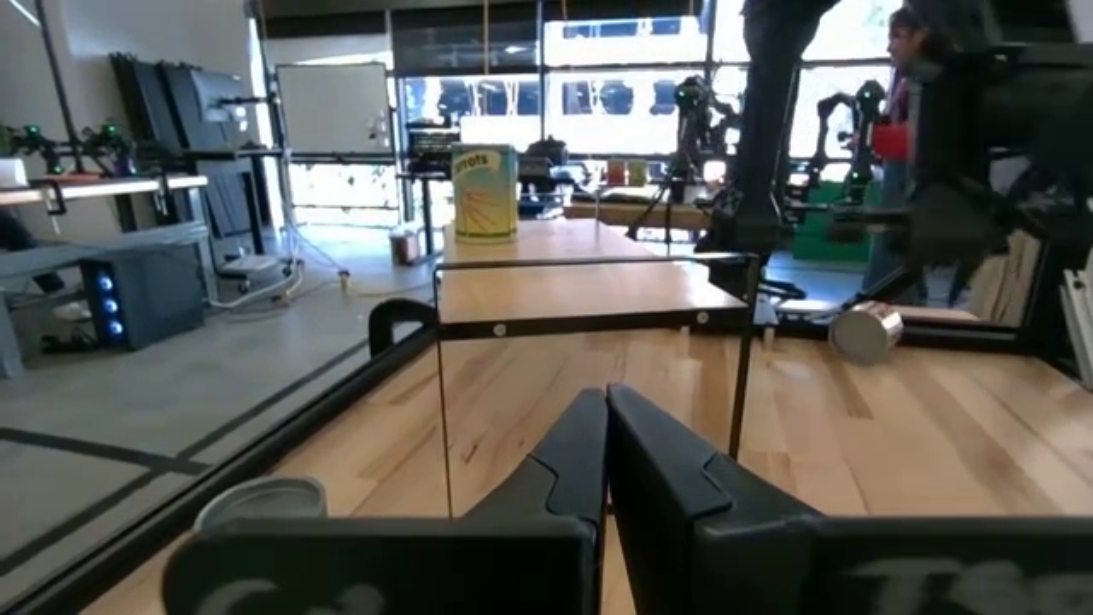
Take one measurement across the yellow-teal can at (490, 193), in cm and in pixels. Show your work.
Real span ≈ 6.2 cm
Edge pixels: (455, 193), (518, 193)
Apparent span = 518 - 455 = 63 px
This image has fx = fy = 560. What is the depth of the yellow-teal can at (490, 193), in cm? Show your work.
Distance = focal length × real span / apparent span = 560 × 6.2 / 63 = 55.1 cm
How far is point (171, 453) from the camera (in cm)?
199.4
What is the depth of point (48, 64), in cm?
355.4
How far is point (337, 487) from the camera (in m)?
0.415
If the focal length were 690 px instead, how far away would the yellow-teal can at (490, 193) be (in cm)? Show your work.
Distance = focal length × real span / apparent span = 690 × 6.2 / 63 = 67.9 cm
